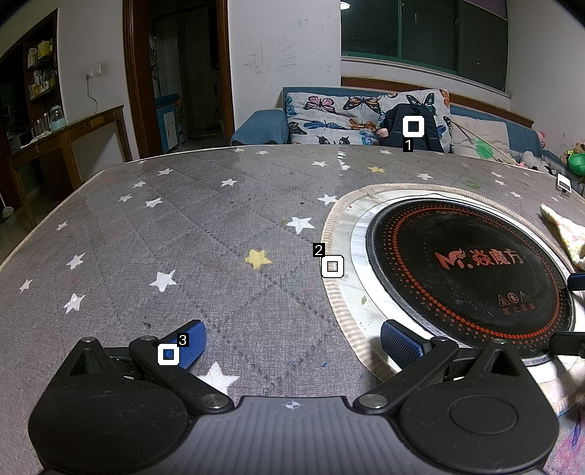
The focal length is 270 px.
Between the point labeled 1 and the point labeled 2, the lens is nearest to the point labeled 2.
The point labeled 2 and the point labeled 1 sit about 1358 millimetres from each other.
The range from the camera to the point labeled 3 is 95 millimetres.
